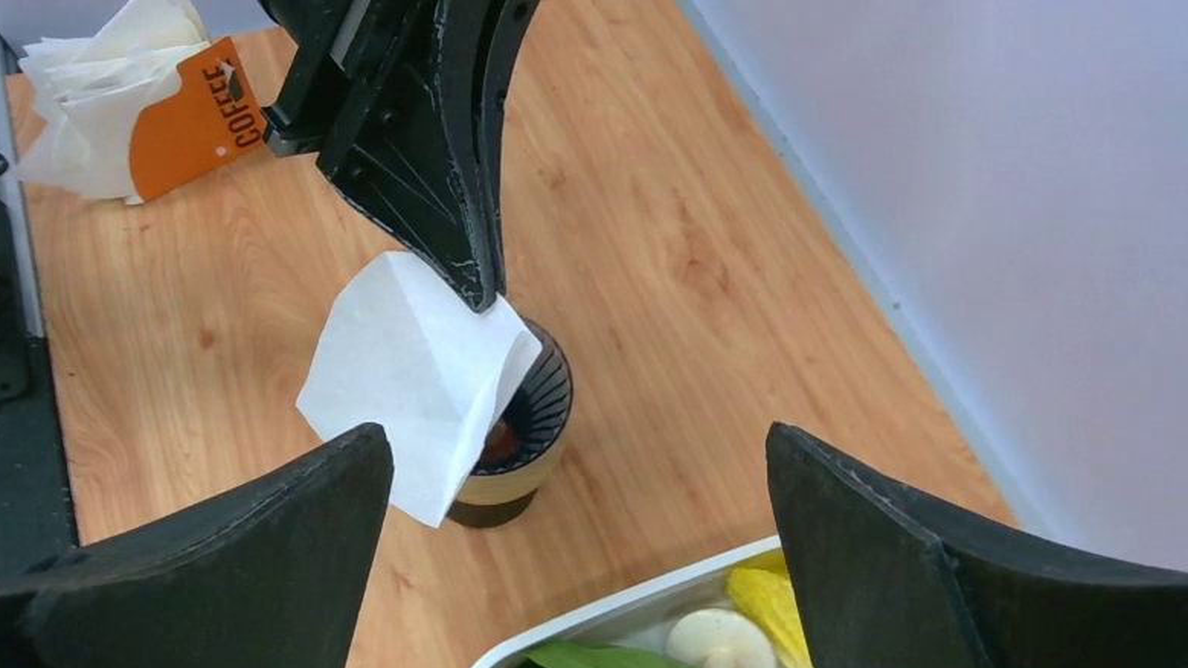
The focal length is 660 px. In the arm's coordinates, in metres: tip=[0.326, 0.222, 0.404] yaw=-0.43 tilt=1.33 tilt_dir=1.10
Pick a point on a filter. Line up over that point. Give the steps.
Filter: pixel (409, 366)
Going straight down, the gripper lands at: (491, 607)
Gap right in the image ≈ -0.049 m
Gap up in the image ≈ 0.069 m
Image right, in the arm's axes = (cos(yaw), sin(yaw)) = (cos(-0.43), sin(-0.43)) = (0.909, -0.417)
Image up, in the arm's axes = (-sin(yaw), cos(yaw)) = (0.417, 0.909)
Move = gap right × image right + gap up × image up = -0.049 × (0.909, -0.417) + 0.069 × (0.417, 0.909) = (-0.016, 0.083) m
Target = tip + move = (0.326, 0.222) + (-0.016, 0.083) = (0.310, 0.305) m
Distance to move = √((-0.016)² + 0.083²) = 0.085 m
Lined up before moving (within 0.02 m)? 0.085 ≥ 0.02, so no
